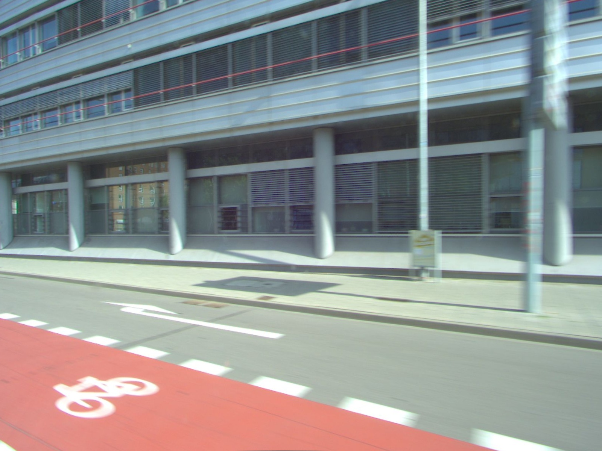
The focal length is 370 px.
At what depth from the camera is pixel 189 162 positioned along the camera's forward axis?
47.9ft

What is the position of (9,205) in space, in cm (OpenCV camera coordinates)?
(-1548, -101, 1885)

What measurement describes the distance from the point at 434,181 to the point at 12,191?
2092 cm

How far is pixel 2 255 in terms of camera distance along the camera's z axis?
1853 centimetres

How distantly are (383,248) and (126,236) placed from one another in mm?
10968

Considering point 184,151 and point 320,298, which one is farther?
point 184,151

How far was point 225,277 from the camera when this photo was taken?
421 inches

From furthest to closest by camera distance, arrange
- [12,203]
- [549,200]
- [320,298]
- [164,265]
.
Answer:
[12,203] → [164,265] → [549,200] → [320,298]

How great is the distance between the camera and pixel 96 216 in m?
16.8

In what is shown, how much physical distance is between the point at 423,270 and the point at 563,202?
357 cm

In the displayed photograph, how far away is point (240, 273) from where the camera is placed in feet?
37.7

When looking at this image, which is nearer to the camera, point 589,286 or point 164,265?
point 589,286

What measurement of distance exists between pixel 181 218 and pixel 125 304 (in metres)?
6.48

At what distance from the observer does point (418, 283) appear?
371 inches

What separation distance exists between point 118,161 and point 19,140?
18.0 ft

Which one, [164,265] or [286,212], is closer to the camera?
[286,212]

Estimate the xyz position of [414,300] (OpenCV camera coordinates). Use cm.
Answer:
(226, 146, 751)

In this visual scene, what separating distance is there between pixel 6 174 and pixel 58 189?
12.3ft

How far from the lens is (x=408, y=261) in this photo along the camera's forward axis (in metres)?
10.6

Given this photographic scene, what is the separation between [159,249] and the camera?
47.0 ft

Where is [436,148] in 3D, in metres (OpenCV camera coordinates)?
(3.88, -2.11, 10.86)

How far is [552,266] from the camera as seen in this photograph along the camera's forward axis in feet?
30.4

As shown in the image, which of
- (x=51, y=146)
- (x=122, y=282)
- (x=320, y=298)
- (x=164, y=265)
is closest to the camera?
(x=320, y=298)
